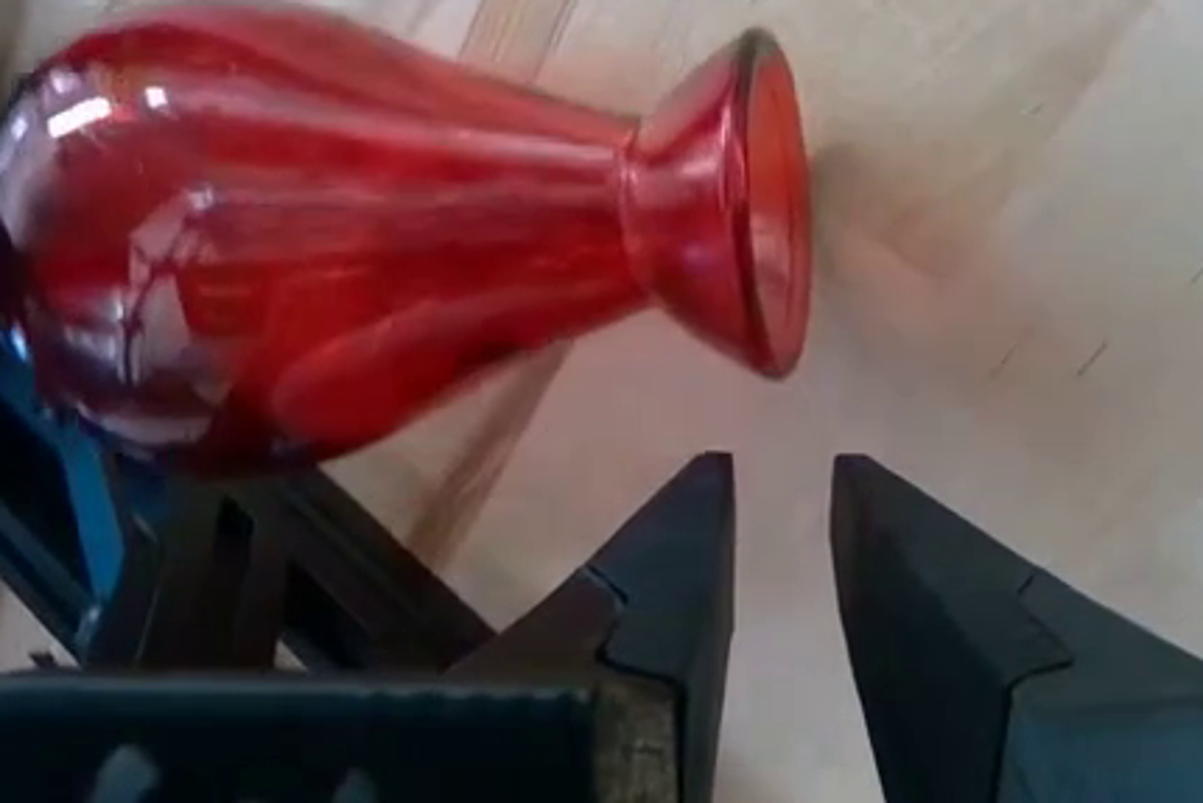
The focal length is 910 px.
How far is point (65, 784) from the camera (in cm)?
3.5
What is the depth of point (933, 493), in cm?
13.9
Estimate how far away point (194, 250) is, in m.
0.110
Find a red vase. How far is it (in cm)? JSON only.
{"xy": [317, 219], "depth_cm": 10.8}
